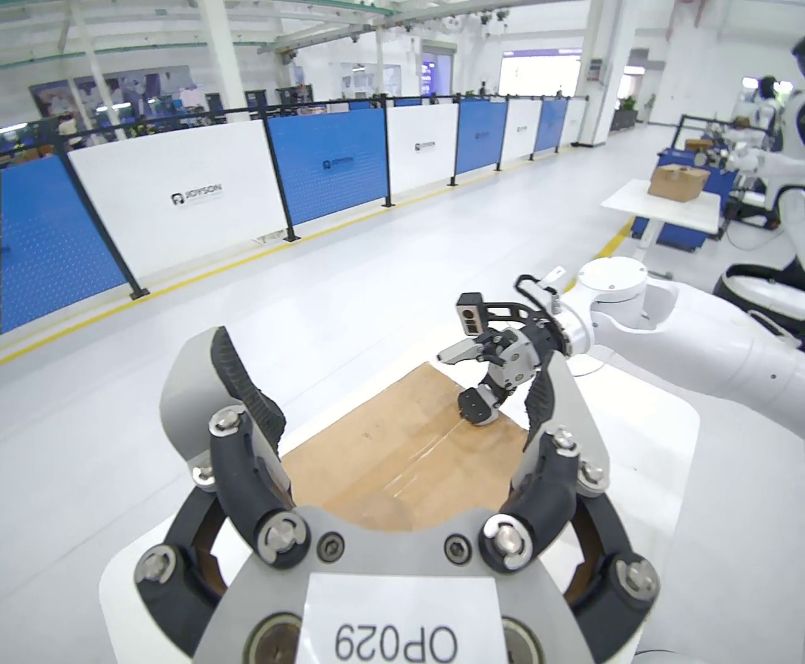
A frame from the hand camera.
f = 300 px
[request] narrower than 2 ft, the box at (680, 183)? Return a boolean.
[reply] true
